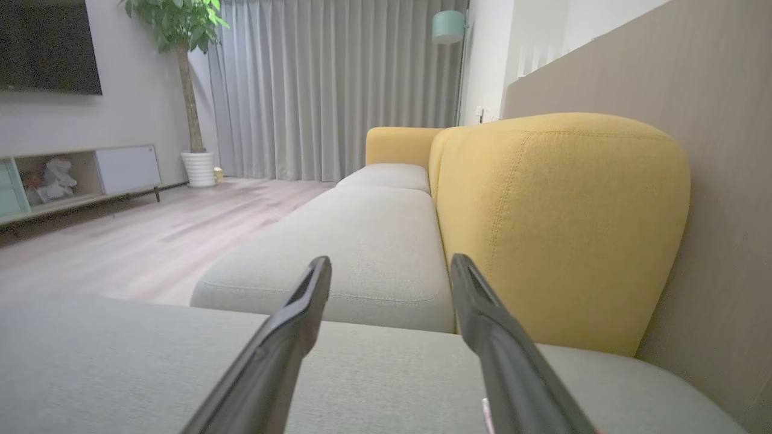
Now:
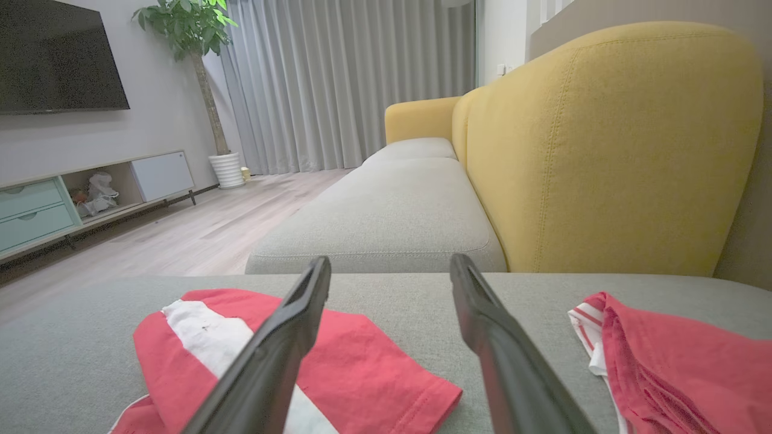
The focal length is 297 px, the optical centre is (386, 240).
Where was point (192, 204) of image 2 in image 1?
[155, 200]
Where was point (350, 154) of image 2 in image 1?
[329, 168]
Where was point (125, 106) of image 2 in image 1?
[98, 92]
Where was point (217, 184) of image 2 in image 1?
[186, 182]
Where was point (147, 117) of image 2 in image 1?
[120, 106]
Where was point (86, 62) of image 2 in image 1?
[62, 43]
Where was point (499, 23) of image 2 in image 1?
[482, 67]
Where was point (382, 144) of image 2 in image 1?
[361, 164]
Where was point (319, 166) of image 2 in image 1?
[296, 176]
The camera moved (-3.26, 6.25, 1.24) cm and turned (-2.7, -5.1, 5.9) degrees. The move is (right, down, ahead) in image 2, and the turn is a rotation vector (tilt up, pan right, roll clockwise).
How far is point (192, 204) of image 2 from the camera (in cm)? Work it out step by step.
Match in image 1: (155, 200)
Lens distortion: small
Corrected for the turn = (155, 200) rotated by (2.7, 5.1, -5.9) degrees = (190, 210)
Parallax in y = 210 - 204 = 6 px, too small to triangulate
Depth by eye ~ 277.4 cm
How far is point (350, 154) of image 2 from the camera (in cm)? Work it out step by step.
Match in image 1: (329, 168)
Lens distortion: small
Corrected for the turn = (329, 168) rotated by (2.7, 5.1, -5.9) degrees = (348, 159)
Parallax in y = 159 - 154 = 5 px, too small to triangulate
Depth by eye ~ 377.6 cm
